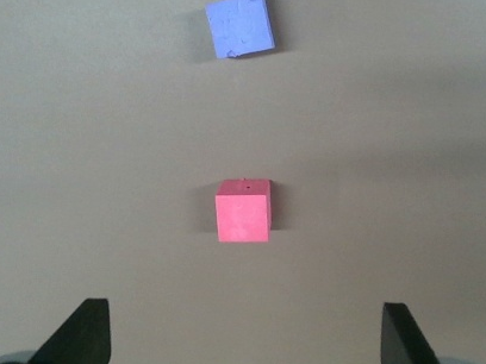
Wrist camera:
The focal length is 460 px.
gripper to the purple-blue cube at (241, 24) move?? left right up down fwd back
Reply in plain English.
Move the gripper 2.7 centimeters to the left, 17.2 centimeters up and 34.2 centimeters forward.
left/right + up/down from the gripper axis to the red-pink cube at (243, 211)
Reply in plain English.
To center the red-pink cube at (243, 211) on the tool axis, the gripper moves 2.8 centimeters to the left and 3.7 centimeters down.
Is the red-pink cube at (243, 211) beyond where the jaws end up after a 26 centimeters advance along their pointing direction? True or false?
True
